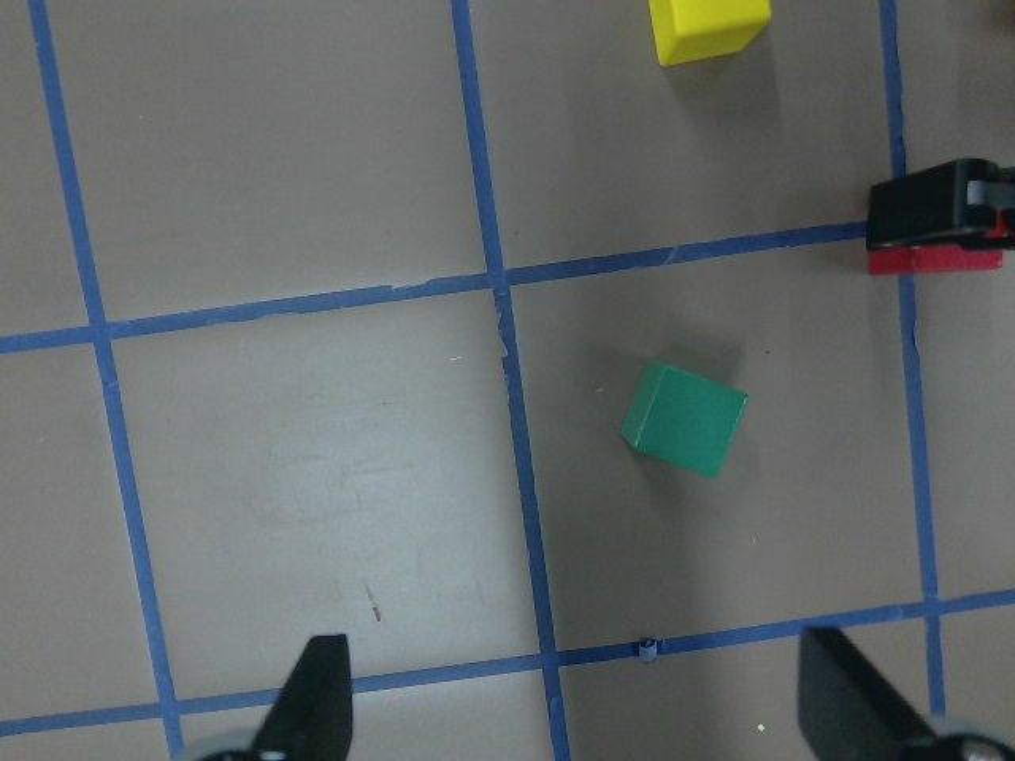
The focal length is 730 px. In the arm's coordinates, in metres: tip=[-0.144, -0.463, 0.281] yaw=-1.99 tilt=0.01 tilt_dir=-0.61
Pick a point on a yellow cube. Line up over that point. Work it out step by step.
Yellow cube: at (695, 30)
Going straight down, the gripper lands at: (531, 432)
Error right in the image: about 0.083 m
Error up in the image: about 0.216 m
Image right, in the arm's axes = (cos(yaw), sin(yaw)) = (cos(-1.99), sin(-1.99)) = (-0.407, -0.913)
Image up, in the arm's axes = (-sin(yaw), cos(yaw)) = (0.913, -0.407)
Move = error right * image right + error up * image up = 0.083 * (-0.407, -0.913) + 0.216 * (0.913, -0.407) = (0.163, -0.164) m
Goal = tip + move = (-0.144, -0.463) + (0.163, -0.164) = (0.019, -0.627) m
Length of the move = sqrt(0.163^2 + (-0.164)^2) = 0.231 m
Lined up to begin with (within 0.02 m)? 0.231 >= 0.02, so no
